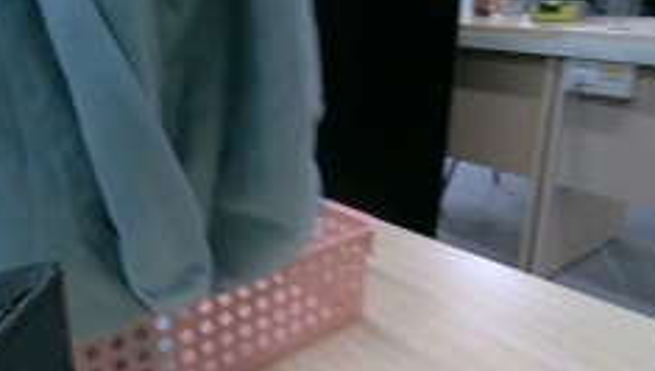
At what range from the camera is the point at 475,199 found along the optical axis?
2.644 m

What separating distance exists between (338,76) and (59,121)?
115.4 centimetres

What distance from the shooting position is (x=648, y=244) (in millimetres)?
2227

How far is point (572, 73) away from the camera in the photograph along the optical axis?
65.78 inches

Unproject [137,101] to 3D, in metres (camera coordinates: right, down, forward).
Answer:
(-0.067, -0.029, 0.216)

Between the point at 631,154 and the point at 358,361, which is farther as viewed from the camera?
the point at 631,154

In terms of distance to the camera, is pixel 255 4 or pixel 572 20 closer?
pixel 255 4

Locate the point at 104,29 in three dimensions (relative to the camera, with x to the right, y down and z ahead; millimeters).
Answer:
(-74, -52, 204)

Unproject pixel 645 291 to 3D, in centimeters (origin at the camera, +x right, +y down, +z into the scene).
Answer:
(99.2, 33.4, 189.7)

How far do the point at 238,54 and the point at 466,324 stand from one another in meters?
0.310

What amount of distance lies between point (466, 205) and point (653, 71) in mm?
1125

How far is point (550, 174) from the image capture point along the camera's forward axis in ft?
5.892

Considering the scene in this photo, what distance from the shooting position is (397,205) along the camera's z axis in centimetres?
159.5

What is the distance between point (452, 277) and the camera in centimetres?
55.5

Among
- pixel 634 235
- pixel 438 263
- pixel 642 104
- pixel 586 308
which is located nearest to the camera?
pixel 586 308

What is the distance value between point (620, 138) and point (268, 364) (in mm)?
1464

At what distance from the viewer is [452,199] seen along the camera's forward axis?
2623 millimetres

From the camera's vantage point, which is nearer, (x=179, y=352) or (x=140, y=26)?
(x=140, y=26)

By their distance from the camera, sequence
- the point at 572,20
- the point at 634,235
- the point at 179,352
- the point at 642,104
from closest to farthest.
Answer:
the point at 179,352 < the point at 642,104 < the point at 572,20 < the point at 634,235

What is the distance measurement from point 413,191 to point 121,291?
1.355 meters

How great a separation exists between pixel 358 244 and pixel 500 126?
153.1cm

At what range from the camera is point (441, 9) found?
141.8 cm

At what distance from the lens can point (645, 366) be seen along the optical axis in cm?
42.8
